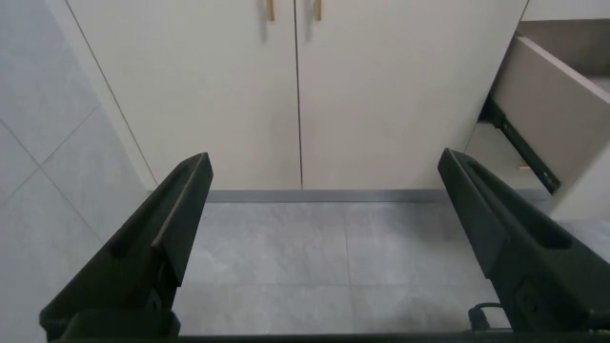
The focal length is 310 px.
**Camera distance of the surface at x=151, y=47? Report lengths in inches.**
That's 24.3 inches.

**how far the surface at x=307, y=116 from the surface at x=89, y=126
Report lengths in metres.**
Close to 0.481 metres.

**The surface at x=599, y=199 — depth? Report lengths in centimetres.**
Roughly 52.3 centimetres from the viewpoint.

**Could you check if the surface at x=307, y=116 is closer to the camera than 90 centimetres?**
Yes

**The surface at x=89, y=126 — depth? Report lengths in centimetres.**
Close to 66.5 centimetres.

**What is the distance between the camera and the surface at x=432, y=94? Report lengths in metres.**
It's about 0.700 metres away.

